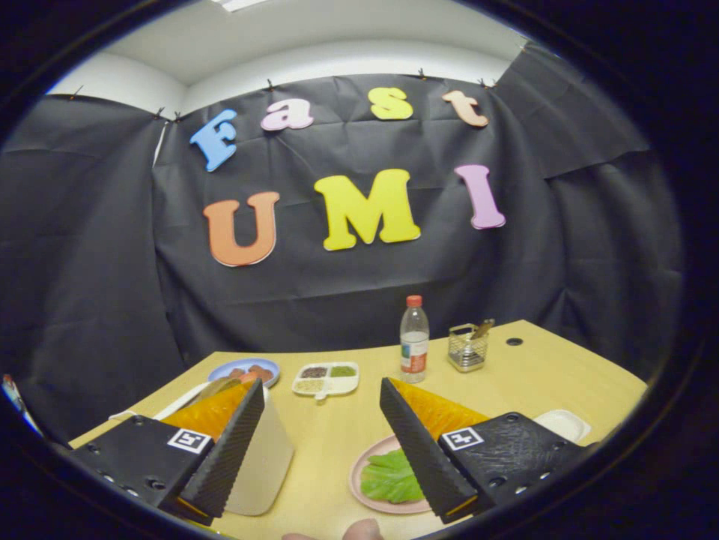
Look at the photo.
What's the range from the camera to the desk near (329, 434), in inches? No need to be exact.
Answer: approx. 13 in
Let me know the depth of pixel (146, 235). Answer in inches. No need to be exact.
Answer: approx. 28 in
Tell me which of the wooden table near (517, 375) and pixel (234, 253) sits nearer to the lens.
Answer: the wooden table near (517, 375)
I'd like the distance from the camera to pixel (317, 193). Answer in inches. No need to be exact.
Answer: approx. 35 in
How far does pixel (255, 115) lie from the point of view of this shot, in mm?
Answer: approx. 831 mm
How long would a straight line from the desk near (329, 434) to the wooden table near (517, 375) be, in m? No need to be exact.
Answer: approx. 0.44 m
